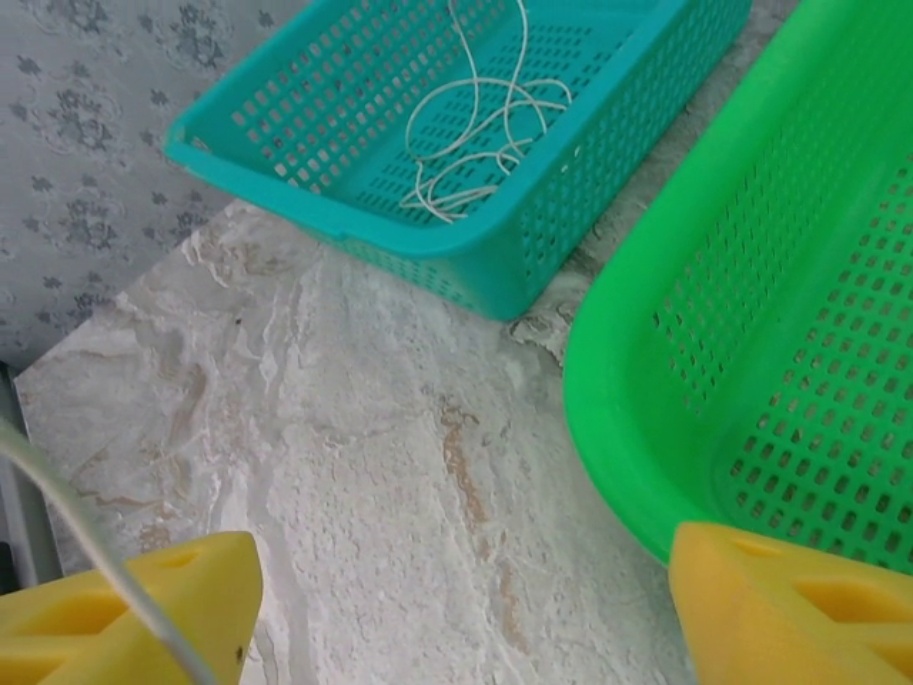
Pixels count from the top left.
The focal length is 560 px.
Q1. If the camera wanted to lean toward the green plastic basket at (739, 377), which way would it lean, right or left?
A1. right

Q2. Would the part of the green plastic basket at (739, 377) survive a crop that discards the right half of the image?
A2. no

